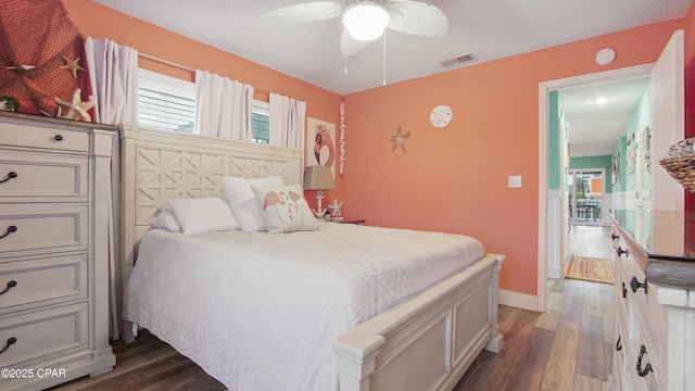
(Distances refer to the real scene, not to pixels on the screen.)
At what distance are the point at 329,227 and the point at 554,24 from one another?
2448 millimetres

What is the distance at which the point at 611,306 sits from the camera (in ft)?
10.1

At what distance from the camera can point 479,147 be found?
3438 millimetres

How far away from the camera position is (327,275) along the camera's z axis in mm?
1258

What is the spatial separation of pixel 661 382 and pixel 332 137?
4.14 metres

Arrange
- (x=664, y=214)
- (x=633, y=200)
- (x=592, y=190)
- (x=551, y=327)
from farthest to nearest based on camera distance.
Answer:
(x=592, y=190) → (x=633, y=200) → (x=551, y=327) → (x=664, y=214)

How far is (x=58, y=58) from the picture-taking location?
7.17 ft

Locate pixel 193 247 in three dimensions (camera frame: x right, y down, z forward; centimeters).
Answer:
(-90, 30, 189)

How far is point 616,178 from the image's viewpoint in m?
8.84

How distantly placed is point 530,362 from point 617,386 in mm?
780

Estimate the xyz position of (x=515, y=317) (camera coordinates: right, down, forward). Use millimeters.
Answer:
(1498, 1091, 2887)

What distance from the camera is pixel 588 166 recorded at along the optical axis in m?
11.4

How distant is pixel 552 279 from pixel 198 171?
4.31 meters

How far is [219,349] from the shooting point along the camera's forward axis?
1538 millimetres

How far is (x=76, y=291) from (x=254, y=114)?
2.24 metres

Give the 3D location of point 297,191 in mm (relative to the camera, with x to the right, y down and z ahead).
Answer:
(-415, -31, 2660)

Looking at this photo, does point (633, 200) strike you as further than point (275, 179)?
Yes

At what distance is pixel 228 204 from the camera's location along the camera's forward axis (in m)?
2.62

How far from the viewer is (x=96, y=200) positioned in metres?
1.87

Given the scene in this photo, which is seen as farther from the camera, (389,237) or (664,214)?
(389,237)

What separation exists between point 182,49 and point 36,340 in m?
2.37

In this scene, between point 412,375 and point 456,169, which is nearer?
point 412,375

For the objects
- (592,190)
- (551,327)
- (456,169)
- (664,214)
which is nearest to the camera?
(664,214)
